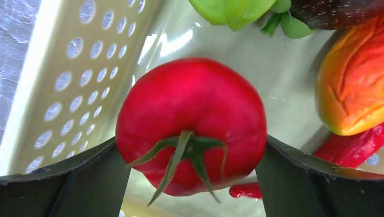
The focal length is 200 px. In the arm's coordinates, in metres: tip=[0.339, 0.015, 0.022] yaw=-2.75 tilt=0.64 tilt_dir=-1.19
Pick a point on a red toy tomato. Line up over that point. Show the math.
Red toy tomato: pixel (190, 113)
Going straight down, the gripper lands at: (192, 133)
Offset right in the picture: about 0.000 m
Offset up in the picture: about 0.030 m
Picture right, in the arm's axes = (cos(yaw), sin(yaw)) = (cos(-2.75), sin(-2.75)) = (-0.924, -0.382)
Picture up, in the arm's axes = (-sin(yaw), cos(yaw)) = (0.382, -0.924)
Move = offset right * picture right + offset up * picture up = 0.000 * (-0.924, -0.382) + 0.030 * (0.382, -0.924) = (0.011, -0.028) m
Goal = tip + move = (0.339, 0.015) + (0.011, -0.028) = (0.350, -0.013) m
Length of the move = sqrt(0.011^2 + (-0.028)^2) = 0.030 m
Lined up before moving (within 0.02 m)? 0.030 >= 0.02, so no
